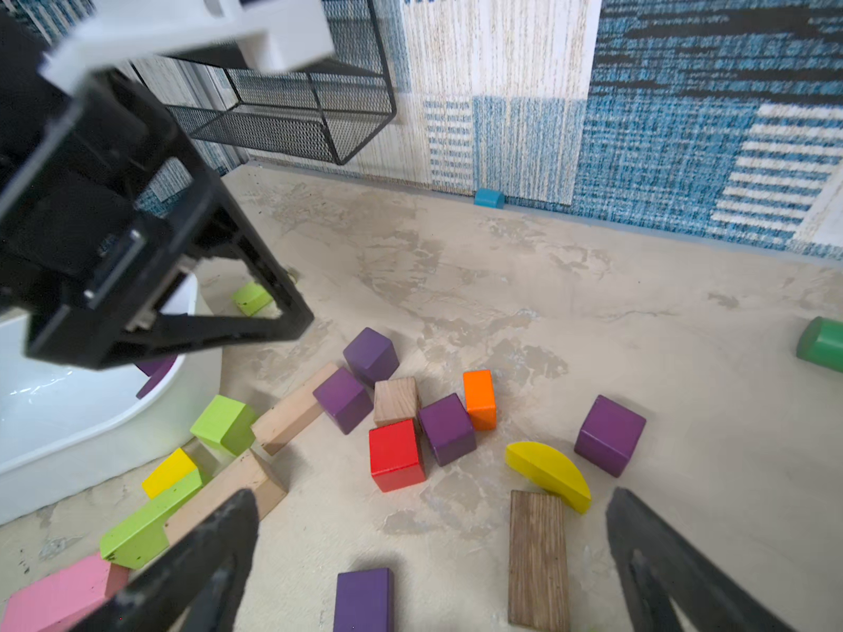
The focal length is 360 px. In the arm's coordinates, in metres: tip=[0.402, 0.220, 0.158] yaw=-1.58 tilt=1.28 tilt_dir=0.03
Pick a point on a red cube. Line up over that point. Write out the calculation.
Red cube: pixel (395, 455)
Going straight down, the gripper lands at: (472, 616)
Offset right in the image ~ -0.042 m
Offset up in the image ~ 0.072 m
Image right, in the arm's axes = (cos(yaw), sin(yaw)) = (cos(-1.58), sin(-1.58)) = (-0.009, -1.000)
Image up, in the arm's axes = (-sin(yaw), cos(yaw)) = (1.000, -0.009)
Move = offset right * image right + offset up * image up = -0.042 * (-0.009, -1.000) + 0.072 * (1.000, -0.009) = (0.072, 0.041) m
Target = tip + move = (0.402, 0.220) + (0.072, 0.041) = (0.474, 0.261) m
Length of the move = sqrt(0.072**2 + 0.041**2) = 0.083 m
Lined up before the move (within 0.02 m)? 0.083 >= 0.02, so no
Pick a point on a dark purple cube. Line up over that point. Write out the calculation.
Dark purple cube: pixel (363, 602)
Going straight down, the gripper lands at: (472, 616)
Offset right in the image ~ -0.057 m
Offset up in the image ~ 0.004 m
Image right, in the arm's axes = (cos(yaw), sin(yaw)) = (cos(-1.58), sin(-1.58)) = (-0.009, -1.000)
Image up, in the arm's axes = (-sin(yaw), cos(yaw)) = (1.000, -0.009)
Move = offset right * image right + offset up * image up = -0.057 * (-0.009, -1.000) + 0.004 * (1.000, -0.009) = (0.005, 0.057) m
Target = tip + move = (0.402, 0.220) + (0.005, 0.057) = (0.407, 0.277) m
Length of the move = sqrt(0.005**2 + 0.057**2) = 0.057 m
Lined up before the move (within 0.02 m)? 0.057 >= 0.02, so no
